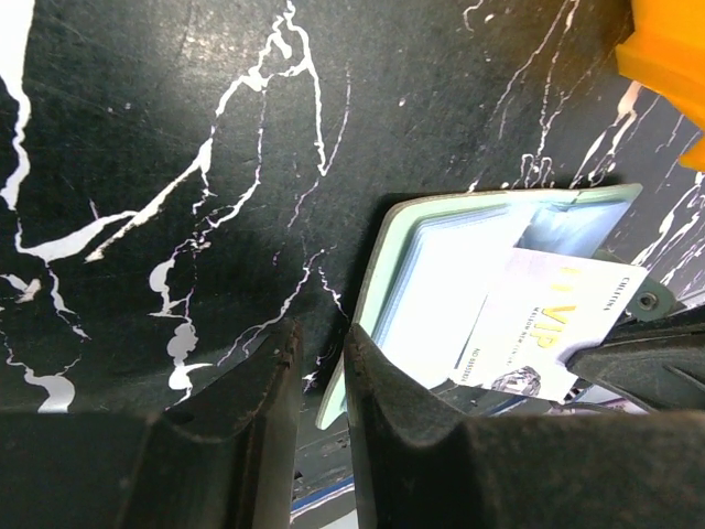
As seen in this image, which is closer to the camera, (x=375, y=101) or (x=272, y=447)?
(x=272, y=447)

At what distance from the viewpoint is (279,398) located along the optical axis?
0.093 m

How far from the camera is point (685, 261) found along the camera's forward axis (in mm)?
406

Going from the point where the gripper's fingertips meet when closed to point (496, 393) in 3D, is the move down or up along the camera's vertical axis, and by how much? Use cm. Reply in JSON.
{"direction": "down", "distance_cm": 7.2}

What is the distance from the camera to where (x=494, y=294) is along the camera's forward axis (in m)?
0.198

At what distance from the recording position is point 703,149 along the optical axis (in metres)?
0.176

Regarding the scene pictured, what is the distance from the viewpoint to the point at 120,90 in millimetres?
82

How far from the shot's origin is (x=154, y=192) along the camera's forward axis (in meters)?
0.098

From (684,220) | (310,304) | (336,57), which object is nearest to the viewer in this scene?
(336,57)

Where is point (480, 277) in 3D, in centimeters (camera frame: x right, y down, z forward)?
(4.9, 0.5, 18.4)

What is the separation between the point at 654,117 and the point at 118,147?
0.211 meters

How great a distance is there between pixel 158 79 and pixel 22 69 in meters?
0.021

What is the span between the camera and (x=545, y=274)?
18.8 centimetres

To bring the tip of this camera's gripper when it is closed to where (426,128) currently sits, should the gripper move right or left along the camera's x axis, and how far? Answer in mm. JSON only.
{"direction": "right", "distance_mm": 30}

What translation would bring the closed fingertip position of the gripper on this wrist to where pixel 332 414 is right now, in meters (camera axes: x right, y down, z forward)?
(0.002, 0.042, 0.043)

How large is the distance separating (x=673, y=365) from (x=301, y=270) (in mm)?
167

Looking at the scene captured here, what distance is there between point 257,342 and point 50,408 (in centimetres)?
5.9

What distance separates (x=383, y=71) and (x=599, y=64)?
8.9cm

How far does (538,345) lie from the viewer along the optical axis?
214mm

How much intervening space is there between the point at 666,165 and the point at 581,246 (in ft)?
0.244

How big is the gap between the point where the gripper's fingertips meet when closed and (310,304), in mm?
8

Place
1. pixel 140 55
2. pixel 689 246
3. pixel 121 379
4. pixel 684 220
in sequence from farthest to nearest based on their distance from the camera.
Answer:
pixel 689 246, pixel 684 220, pixel 121 379, pixel 140 55

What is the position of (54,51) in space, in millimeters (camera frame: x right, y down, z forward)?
(-47, -34, 73)

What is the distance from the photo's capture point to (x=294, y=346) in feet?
0.406

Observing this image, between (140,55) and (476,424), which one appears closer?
(476,424)

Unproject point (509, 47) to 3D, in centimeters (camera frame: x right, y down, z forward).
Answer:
(4.2, -5.8, 13.0)
